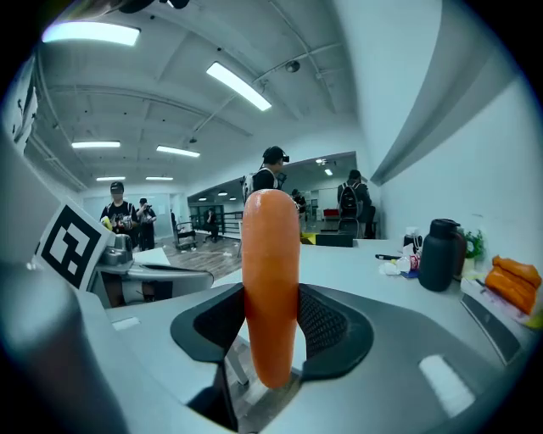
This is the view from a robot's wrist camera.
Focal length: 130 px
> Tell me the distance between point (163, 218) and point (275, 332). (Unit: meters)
Approximately 6.03 meters.
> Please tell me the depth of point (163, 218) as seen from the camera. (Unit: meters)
Approximately 4.24 meters.
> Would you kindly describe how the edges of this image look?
Dark and curved, with fisheye distortion
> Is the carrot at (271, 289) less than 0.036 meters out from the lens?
No.
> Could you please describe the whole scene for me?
A gripper is holding an orange, rounded, elongated object above a pale work surface. Further back is a large room with a white ceiling, where several people are standing, some wearing caps. To the right are a dark bottle-like container, a bit of greenery and an orange package.
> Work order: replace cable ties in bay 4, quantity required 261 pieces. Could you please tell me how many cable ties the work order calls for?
261 pieces
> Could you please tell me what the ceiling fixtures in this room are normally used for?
Lighting the room
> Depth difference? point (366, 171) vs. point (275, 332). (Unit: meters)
Approximately 1.97 meters.
